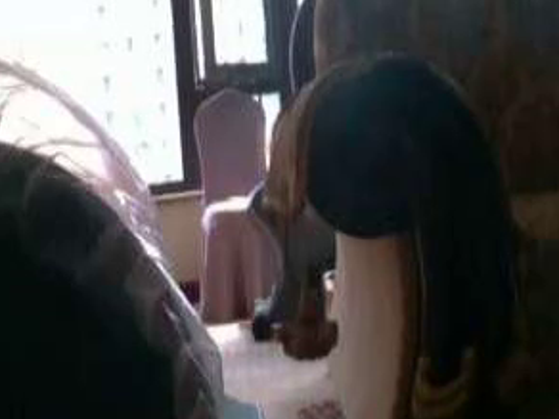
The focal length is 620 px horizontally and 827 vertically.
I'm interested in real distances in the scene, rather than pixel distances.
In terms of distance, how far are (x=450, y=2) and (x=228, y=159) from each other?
2.018m

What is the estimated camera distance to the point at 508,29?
5.096ft

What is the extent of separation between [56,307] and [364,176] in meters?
0.817

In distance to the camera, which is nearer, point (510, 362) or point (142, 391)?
point (142, 391)

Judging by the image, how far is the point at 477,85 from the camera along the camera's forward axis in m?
1.518

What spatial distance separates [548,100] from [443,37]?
251 millimetres

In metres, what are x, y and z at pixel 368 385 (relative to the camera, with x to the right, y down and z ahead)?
(0.154, 0.241, 1.176)

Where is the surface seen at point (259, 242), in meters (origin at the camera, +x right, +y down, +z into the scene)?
(-0.109, 0.115, 2.956)

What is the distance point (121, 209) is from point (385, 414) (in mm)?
902

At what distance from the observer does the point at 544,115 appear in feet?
5.007

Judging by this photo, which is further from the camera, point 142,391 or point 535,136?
point 535,136

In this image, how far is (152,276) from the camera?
0.209 meters

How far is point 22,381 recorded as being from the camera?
20.7cm

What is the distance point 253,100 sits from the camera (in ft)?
11.616

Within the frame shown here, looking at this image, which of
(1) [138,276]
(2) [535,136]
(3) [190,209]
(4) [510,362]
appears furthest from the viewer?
(3) [190,209]

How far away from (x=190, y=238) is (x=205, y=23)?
91.1 cm

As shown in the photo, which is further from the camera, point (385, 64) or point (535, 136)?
point (535, 136)

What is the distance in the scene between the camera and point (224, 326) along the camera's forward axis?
2.859 m

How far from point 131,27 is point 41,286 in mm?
3649

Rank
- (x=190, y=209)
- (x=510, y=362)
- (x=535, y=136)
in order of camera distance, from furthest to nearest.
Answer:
(x=190, y=209), (x=535, y=136), (x=510, y=362)

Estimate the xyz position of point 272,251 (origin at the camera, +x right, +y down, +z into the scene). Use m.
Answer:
(-0.044, 0.137, 2.739)

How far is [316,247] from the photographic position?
8.900 feet

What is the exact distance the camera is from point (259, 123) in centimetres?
347.9
